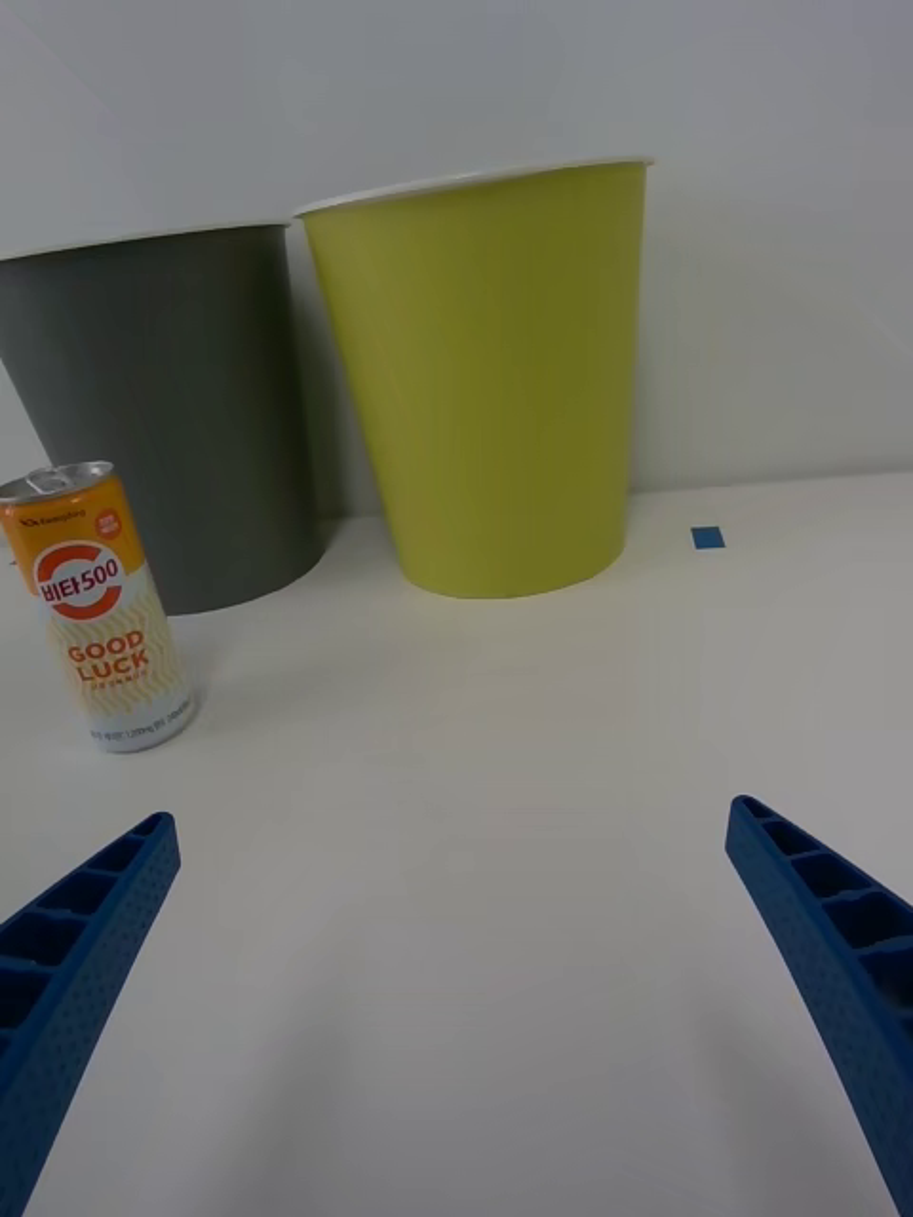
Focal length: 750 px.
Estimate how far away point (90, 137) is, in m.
0.522
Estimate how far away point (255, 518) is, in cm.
49.8
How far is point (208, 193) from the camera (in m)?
0.530
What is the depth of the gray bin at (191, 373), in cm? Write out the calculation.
Physical size: about 23.2 cm
Edges: (137, 241), (177, 613)
Size in pixels = sqrt((177 - 137)^2 + (613 - 241)^2) = 374 px
Distance from the camera = focal length * physical size / size in pixels = 750 * 23.2 / 374 = 46.5 cm
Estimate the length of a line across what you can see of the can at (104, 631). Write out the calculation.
Physical size: about 14.0 cm
Edges: (50, 468), (143, 747)
Size in pixels = sqrt((143 - 50)^2 + (747 - 468)^2) = 294 px
